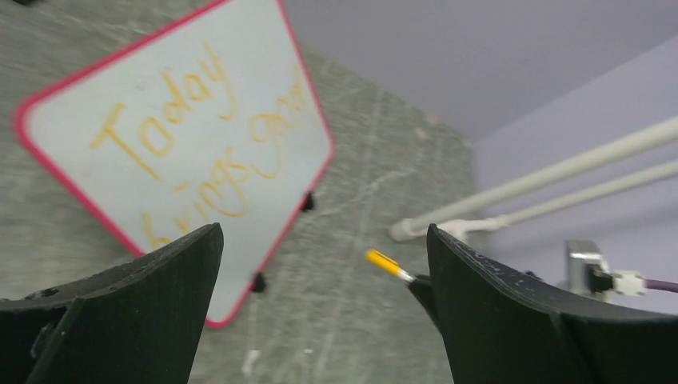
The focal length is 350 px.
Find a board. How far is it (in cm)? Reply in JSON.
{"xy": [180, 135], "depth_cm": 33.0}
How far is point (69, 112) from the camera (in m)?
0.249
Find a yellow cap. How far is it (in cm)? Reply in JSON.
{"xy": [375, 256], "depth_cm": 38.5}
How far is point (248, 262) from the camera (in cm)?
41.6
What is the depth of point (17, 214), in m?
0.334
